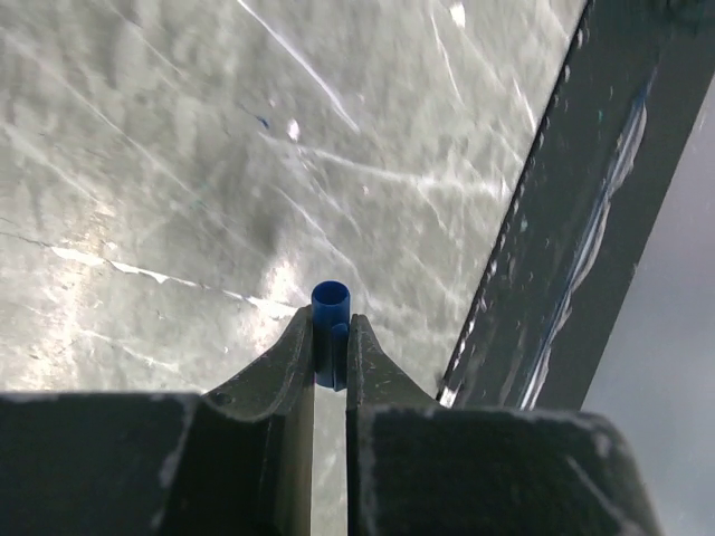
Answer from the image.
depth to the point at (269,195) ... 21.0 centimeters
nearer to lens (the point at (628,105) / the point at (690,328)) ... the point at (628,105)
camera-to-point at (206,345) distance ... 21.3 centimeters
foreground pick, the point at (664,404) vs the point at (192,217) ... the point at (192,217)
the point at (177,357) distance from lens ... 21.0 centimeters
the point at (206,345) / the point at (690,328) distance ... 35.9 centimeters
